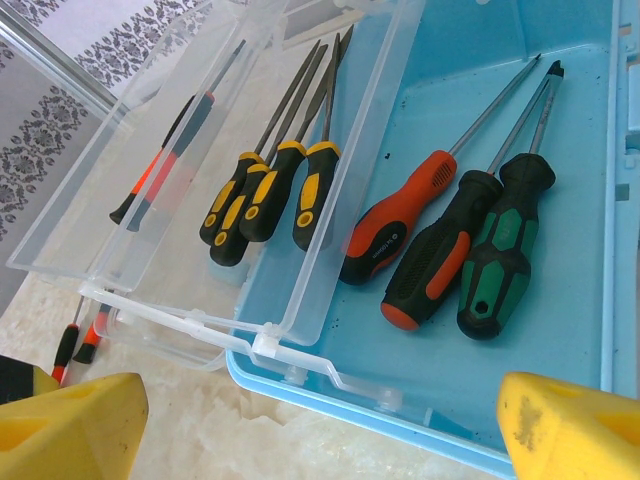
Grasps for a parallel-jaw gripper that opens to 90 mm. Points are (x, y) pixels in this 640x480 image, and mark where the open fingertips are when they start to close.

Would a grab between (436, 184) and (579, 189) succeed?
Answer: No

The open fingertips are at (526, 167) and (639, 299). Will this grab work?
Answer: No

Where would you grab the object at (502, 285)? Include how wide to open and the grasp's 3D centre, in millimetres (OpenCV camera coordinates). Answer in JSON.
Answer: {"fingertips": [[431, 220], [530, 342]], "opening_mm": 89, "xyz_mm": [81, 15, 206]}

